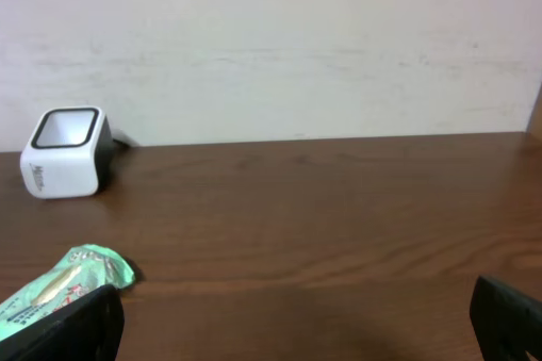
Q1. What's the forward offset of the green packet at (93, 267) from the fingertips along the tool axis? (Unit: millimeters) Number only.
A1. 168

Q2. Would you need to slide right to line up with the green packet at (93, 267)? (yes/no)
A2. no

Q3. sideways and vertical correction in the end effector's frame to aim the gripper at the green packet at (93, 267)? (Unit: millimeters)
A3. left 171, down 116

